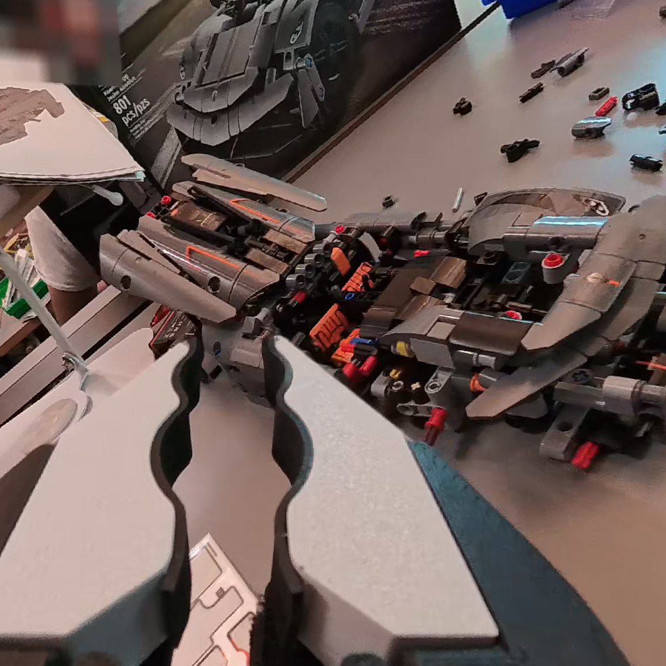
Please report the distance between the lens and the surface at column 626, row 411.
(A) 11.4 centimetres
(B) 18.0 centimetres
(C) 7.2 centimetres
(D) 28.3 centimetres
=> B
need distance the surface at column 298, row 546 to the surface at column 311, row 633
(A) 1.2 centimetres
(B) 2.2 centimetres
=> A
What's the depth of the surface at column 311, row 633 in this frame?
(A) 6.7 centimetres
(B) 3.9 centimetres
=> A
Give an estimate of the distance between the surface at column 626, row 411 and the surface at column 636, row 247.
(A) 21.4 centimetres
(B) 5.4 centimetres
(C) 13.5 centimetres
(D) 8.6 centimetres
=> B
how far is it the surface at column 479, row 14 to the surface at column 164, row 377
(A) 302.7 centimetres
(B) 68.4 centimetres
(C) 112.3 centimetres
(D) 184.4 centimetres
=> B
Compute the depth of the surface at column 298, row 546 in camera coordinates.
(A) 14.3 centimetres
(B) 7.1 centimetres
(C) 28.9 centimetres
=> B
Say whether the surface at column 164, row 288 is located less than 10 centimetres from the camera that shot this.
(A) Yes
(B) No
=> B
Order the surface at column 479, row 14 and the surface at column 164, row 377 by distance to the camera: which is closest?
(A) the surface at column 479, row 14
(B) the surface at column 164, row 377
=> B
